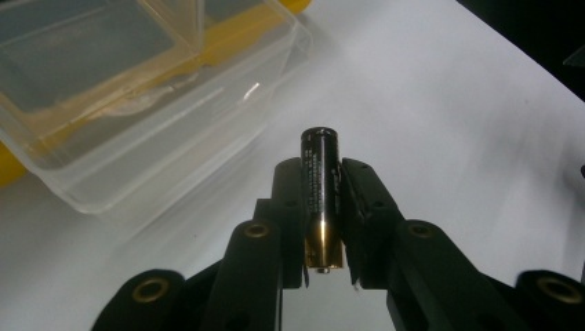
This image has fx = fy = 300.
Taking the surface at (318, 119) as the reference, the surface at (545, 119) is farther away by 8.7 centimeters.
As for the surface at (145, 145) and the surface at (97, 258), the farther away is the surface at (97, 258).
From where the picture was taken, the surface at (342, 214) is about 8.9 centimeters away.
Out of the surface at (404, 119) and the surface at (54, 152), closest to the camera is the surface at (54, 152).
